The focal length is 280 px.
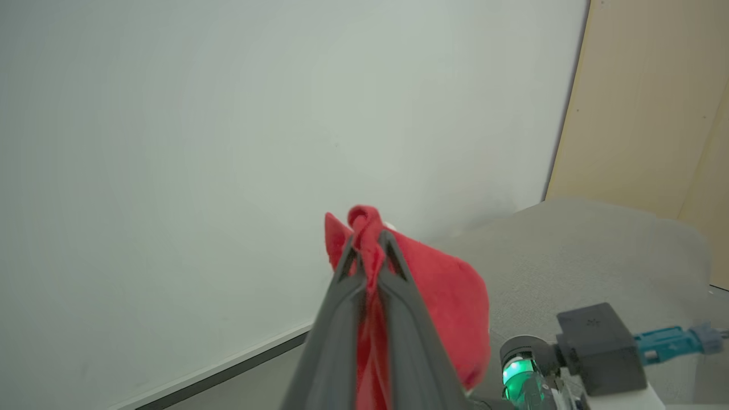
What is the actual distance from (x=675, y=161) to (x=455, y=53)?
100.9cm

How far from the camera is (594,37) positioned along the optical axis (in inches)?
46.35

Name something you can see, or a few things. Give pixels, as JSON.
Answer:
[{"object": "red cloth", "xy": [449, 296]}]

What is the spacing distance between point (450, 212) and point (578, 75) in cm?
93.1

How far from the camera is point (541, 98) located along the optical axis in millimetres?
1319

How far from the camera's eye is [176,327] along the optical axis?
618mm

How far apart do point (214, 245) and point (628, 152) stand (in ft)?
5.445

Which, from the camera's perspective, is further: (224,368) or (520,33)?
(520,33)

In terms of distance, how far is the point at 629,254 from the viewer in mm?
661

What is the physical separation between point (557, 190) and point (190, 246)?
5.318 ft

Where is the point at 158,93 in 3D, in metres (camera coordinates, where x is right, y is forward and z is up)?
(-0.375, 0.488, 0.225)

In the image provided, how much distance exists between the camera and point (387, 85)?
0.776 m

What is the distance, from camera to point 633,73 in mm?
1116

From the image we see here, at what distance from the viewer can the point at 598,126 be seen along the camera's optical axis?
49.36 inches

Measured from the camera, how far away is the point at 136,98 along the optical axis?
1.544 feet

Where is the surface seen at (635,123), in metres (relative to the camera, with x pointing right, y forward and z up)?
(1.177, 1.154, 0.411)

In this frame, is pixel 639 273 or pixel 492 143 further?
pixel 492 143

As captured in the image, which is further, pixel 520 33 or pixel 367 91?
pixel 520 33
